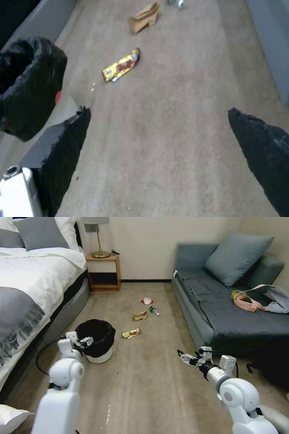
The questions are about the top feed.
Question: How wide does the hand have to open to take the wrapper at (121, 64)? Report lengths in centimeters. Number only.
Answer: 6.6

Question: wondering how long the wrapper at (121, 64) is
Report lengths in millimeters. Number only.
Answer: 187

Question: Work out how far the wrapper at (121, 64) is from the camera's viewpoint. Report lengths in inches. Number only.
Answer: 32.0

